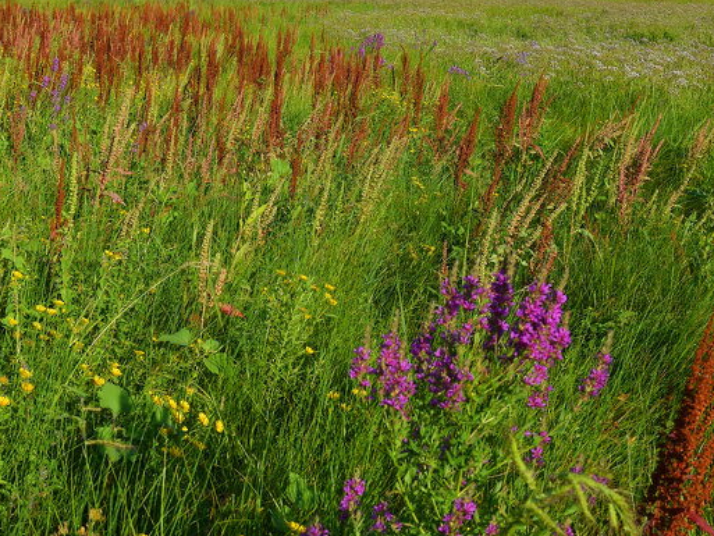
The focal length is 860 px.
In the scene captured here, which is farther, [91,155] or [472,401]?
[91,155]

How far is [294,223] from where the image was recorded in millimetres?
4121

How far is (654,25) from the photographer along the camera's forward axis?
1870 centimetres

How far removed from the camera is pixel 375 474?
2.23 meters

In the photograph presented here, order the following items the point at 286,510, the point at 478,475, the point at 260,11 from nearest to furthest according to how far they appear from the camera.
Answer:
1. the point at 478,475
2. the point at 286,510
3. the point at 260,11

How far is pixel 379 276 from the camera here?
3947 mm

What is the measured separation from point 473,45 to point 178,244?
10590 mm

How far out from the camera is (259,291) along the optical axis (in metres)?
3.23

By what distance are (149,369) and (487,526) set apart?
1394 millimetres

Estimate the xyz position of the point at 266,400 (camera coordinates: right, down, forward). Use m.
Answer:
(-0.27, 0.39, 2.59)

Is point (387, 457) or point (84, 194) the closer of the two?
point (387, 457)

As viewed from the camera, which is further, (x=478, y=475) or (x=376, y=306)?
(x=376, y=306)

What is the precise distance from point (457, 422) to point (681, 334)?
2170mm

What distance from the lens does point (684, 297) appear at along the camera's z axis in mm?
3953

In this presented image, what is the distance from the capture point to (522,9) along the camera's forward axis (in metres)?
26.8

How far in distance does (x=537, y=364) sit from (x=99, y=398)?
118cm

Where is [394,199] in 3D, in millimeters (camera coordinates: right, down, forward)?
(205, -399, 4985)

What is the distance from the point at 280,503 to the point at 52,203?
2.63 meters

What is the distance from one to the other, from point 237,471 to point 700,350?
125 cm

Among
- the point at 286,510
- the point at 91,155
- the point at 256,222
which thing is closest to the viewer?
the point at 286,510

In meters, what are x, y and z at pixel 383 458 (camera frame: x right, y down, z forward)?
(0.06, 0.48, 2.28)

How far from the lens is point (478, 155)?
6304mm

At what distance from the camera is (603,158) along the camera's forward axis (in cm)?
552
